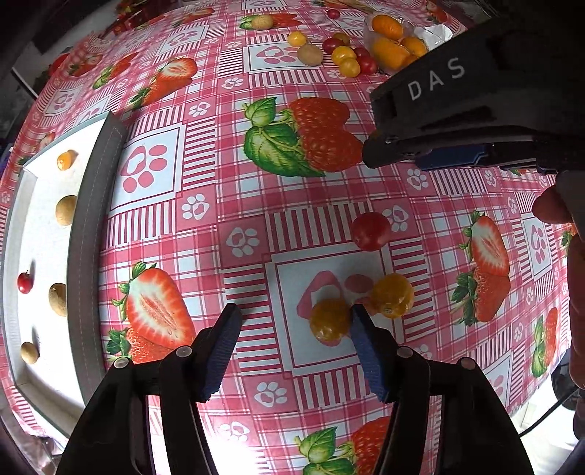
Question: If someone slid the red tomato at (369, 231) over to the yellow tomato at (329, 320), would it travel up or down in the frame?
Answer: down

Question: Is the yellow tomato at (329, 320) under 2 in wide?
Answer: yes

